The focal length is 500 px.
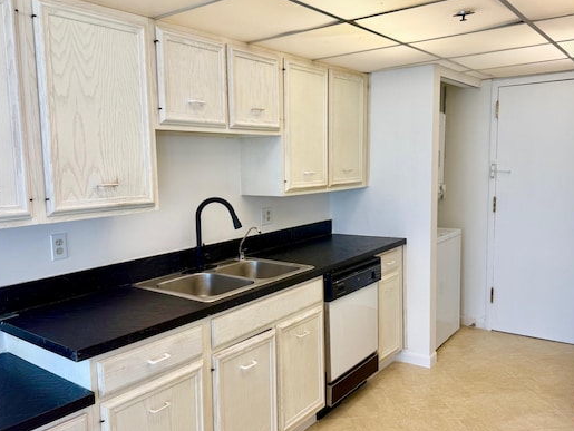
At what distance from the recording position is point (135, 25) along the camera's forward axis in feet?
6.61

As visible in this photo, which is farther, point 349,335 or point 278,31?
point 349,335

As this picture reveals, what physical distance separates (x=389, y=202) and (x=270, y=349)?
1.67 meters

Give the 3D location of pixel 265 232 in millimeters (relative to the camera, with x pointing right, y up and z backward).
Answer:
(-140, -110, -3254)

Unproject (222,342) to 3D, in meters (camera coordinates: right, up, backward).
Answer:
(-0.27, -0.54, -2.10)

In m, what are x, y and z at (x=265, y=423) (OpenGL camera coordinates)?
(-0.10, -0.99, -2.36)

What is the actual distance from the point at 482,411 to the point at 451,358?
30.9 inches

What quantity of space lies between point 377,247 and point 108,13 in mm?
2098

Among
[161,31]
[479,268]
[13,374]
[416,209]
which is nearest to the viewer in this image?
[13,374]

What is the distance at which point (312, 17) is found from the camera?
2.16 metres

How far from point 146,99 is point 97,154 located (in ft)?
1.09

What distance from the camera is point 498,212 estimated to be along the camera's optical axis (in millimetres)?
4229

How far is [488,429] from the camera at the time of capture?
278 centimetres

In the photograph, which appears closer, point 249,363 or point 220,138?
point 249,363

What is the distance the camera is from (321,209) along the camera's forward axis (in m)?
3.81

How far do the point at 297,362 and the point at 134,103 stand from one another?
1.49 meters

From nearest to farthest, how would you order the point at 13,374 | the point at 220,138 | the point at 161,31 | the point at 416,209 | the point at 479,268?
the point at 13,374 < the point at 161,31 < the point at 220,138 < the point at 416,209 < the point at 479,268

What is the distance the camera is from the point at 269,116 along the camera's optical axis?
9.02 ft

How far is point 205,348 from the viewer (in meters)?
2.02

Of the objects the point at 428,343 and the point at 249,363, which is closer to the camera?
the point at 249,363

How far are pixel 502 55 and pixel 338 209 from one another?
5.01 feet

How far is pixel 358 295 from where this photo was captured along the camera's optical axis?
9.87ft

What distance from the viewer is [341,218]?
388 centimetres
